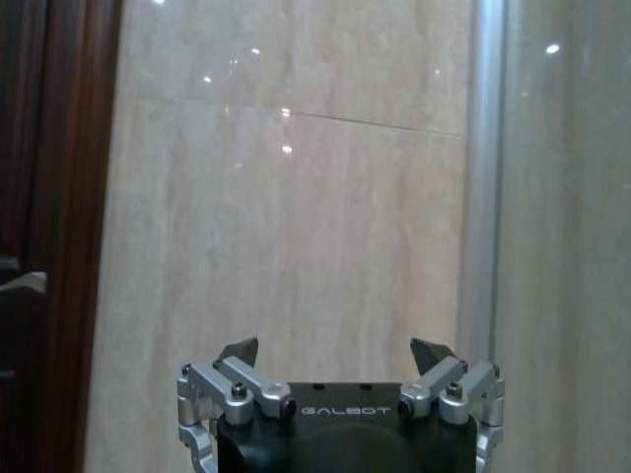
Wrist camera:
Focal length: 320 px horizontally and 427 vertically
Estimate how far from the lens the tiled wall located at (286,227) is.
426 mm
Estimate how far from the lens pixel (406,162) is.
434 mm
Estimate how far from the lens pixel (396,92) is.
438 mm
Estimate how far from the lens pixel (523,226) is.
412 mm
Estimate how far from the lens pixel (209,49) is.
434 mm
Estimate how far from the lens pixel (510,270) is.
401 mm
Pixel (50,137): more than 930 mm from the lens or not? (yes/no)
No
